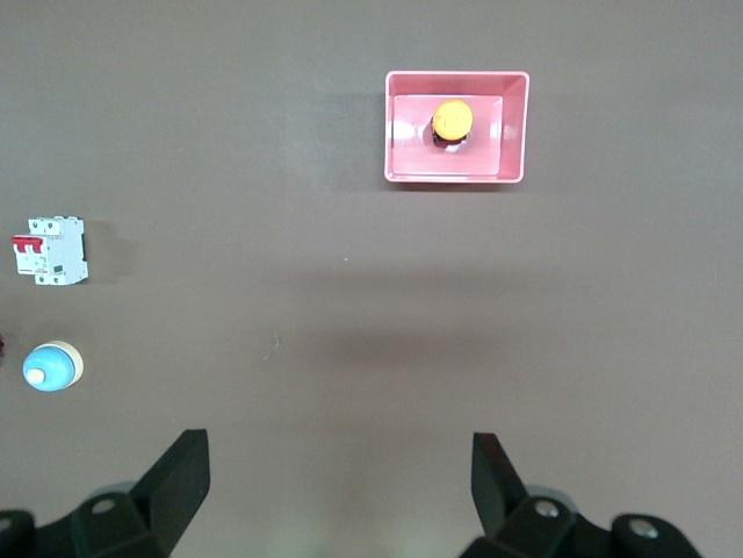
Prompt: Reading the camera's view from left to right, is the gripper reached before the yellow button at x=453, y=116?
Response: Yes.

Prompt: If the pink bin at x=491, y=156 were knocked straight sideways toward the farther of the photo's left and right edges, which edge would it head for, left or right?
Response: Left.

